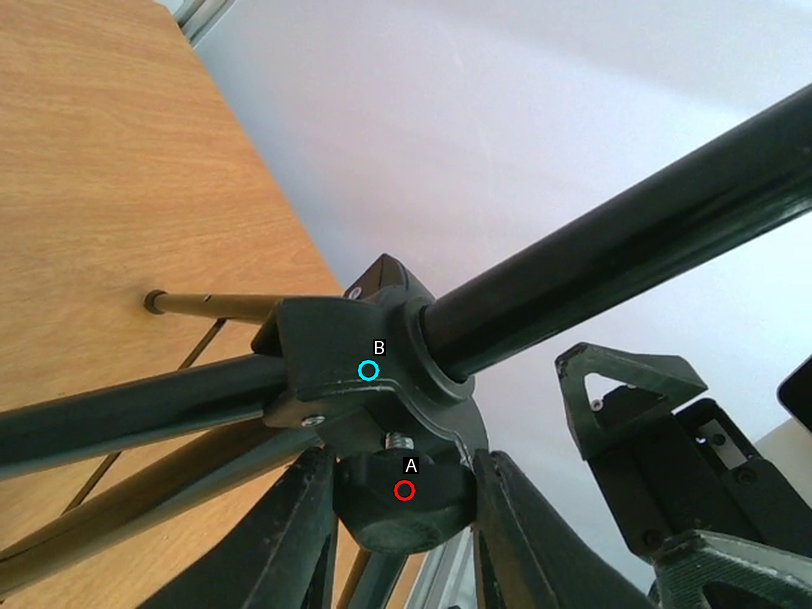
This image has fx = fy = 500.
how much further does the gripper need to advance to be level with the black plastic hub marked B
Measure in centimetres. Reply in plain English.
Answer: The approach-axis offset between the TCP and the black plastic hub marked B is 0.9 cm.
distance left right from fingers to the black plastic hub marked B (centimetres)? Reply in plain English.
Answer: Compared with the fingertips, the black plastic hub marked B sits off to the side by 0.7 cm to the left.
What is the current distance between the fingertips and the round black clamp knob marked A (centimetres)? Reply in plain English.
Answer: Right now, the round black clamp knob marked A is 1.1 cm from the gripper tips.
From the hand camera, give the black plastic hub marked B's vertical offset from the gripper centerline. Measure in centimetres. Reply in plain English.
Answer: Measured in the wrist cam image, the black plastic hub marked B's vertical distance from the end effector's aim line is 1.8 cm up.
